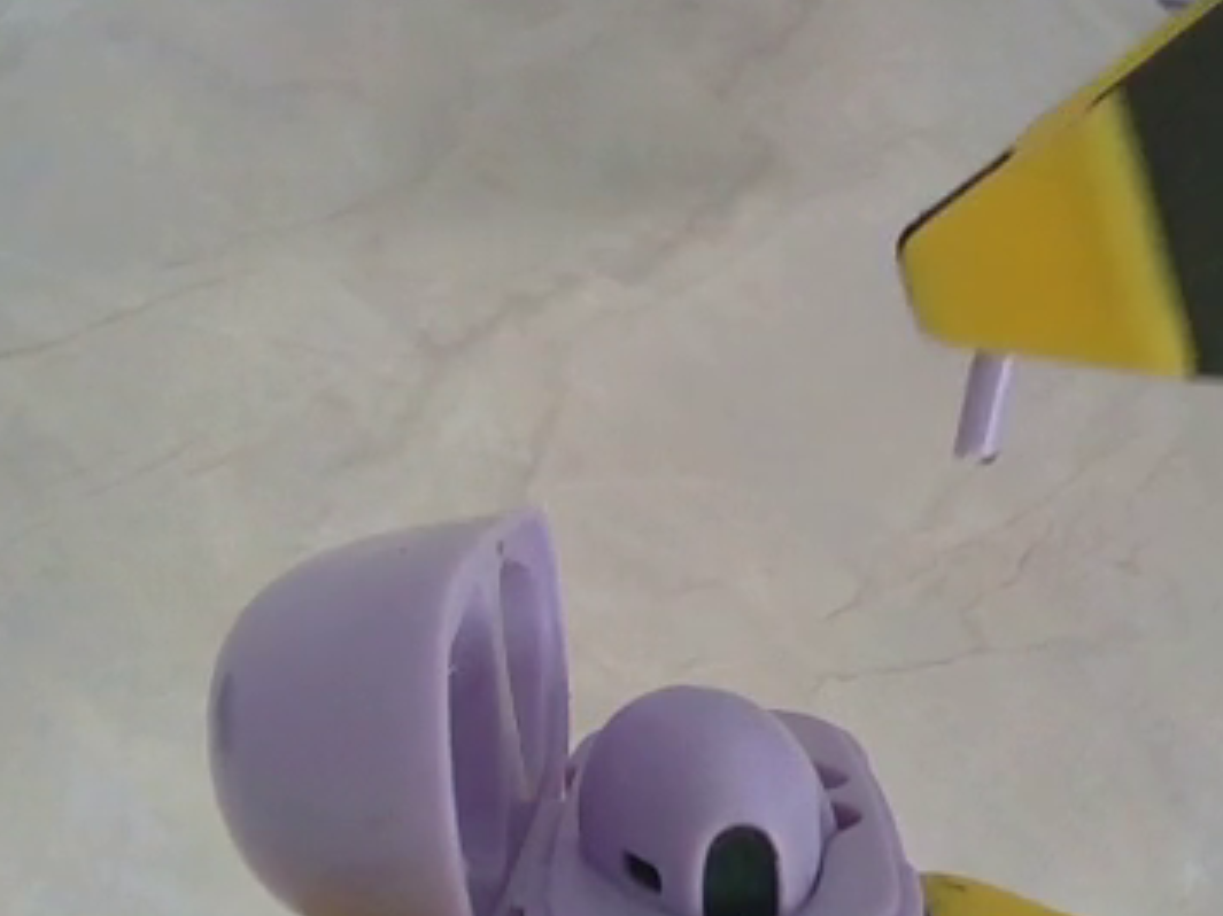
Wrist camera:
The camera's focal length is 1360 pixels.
Input: Which way would a fan aimed from the lid at the earbud near 707,814 push the air, left or right as seen by the camera?
Output: right
Input: Sweeping your eyes left to right across the picture, which one do you see second, the earbud near 707,814 or the lid?
Output: the earbud
